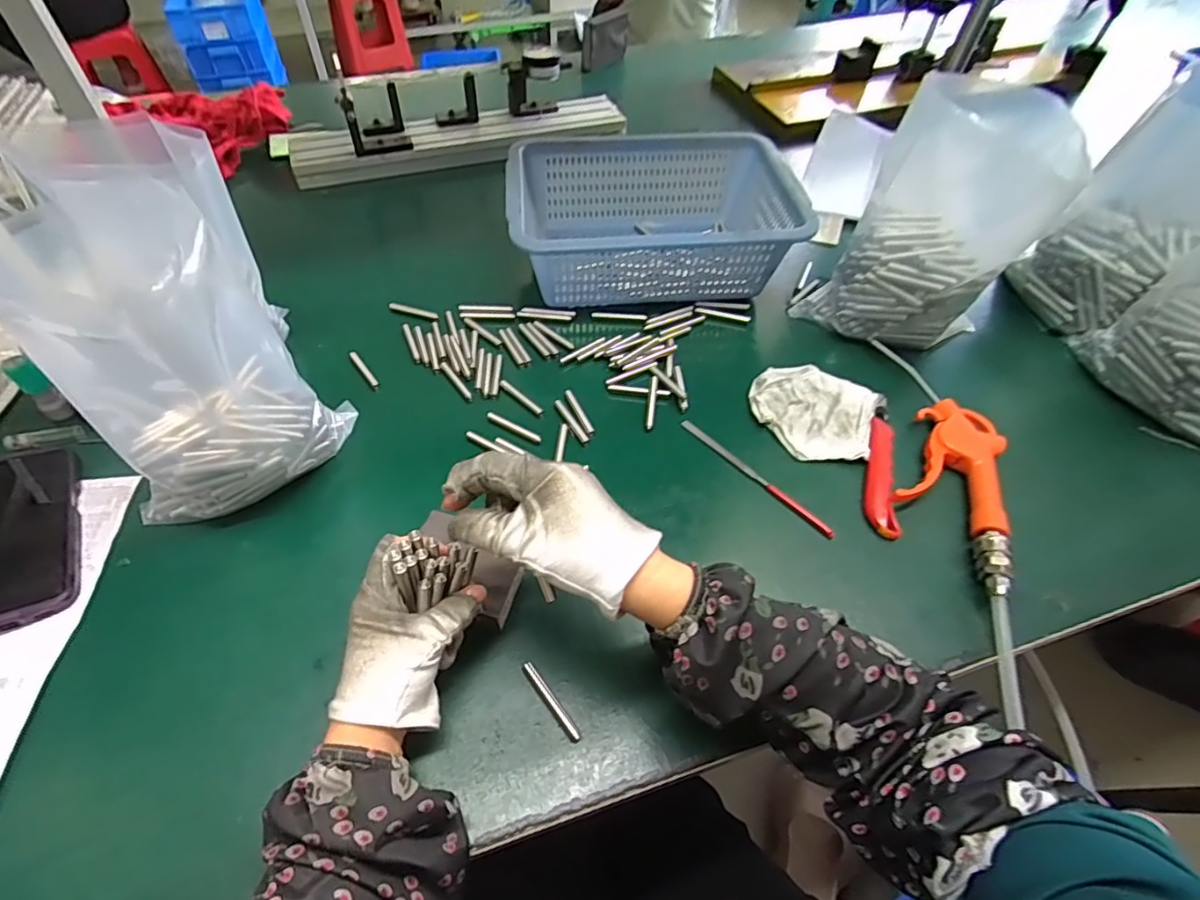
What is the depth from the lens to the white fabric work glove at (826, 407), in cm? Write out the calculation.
Edges: (748, 403), (887, 403)
Real size across the view ≈ 12.6 cm
Size in the image = 887 - 748 = 139 px
Focal length ≈ 560 px
Depth = focal length × real size / size in the image = 560 × 12.6 / 139 = 50.8 cm
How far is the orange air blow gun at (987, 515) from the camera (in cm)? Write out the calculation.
Edges: (981, 413), (988, 594)
Real size across the view ≈ 14.5 cm
Size in the image = √((988 - 981)² + (594 - 413)²) = 181 px
Depth = focal length × real size / size in the image = 560 × 14.5 / 181 = 44.9 cm
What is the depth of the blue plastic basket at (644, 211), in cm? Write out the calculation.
Edges: (508, 230), (817, 217)
Real size across the view ≈ 34.9 cm
Size in the image = √((817 - 508)² + (230 - 217)²) = 309 px
Depth = focal length × real size / size in the image = 560 × 34.9 / 309 = 63.2 cm
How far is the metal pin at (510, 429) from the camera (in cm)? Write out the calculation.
Edges: (486, 415), (541, 442)
Real size across the view ≈ 5.5 cm
Size in the image = √((541 - 486)² + (442 - 415)²) = 61 px
Depth = focal length × real size / size in the image = 560 × 5.5 / 61 = 50.5 cm
